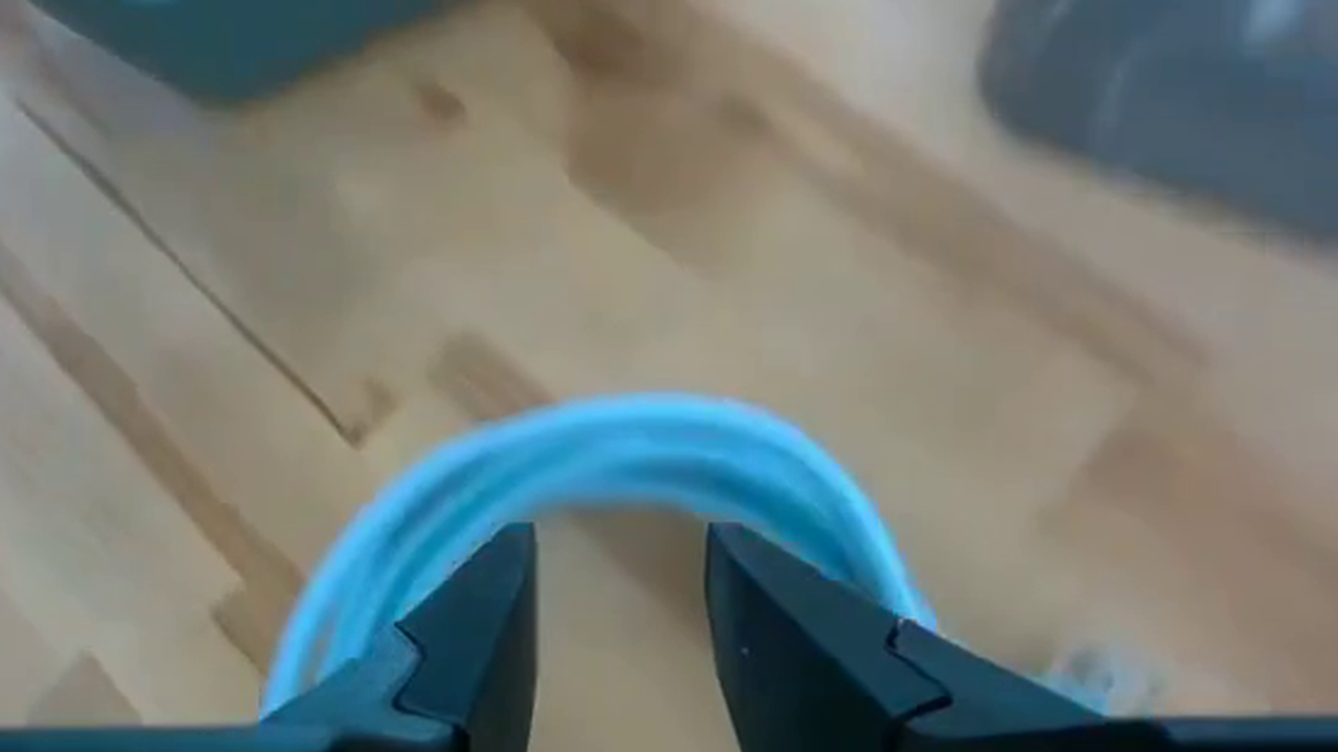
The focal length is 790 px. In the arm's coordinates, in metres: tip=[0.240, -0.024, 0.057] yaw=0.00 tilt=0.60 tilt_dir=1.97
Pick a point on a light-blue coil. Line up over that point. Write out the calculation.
Light-blue coil: at (593, 494)
Where the gripper would land: (696, 569)
Gap right in the image: about -0.024 m
Gap up in the image: about 0.018 m
Image right, in the arm's axes = (cos(yaw), sin(yaw)) = (cos(0.00), sin(0.00)) = (1.000, 0.000)
Image up, in the arm's axes = (-sin(yaw), cos(yaw)) = (0.000, 1.000)
Move = gap right * image right + gap up * image up = -0.024 * (1.000, 0.000) + 0.018 * (0.000, 1.000) = (-0.024, 0.018) m
Goal = tip + move = (0.240, -0.024) + (-0.024, 0.018) = (0.216, -0.006) m
Length of the move = sqrt((-0.024)^2 + 0.018^2) = 0.030 m
Lined up before the move (within 0.02 m)? 0.030 >= 0.02, so no
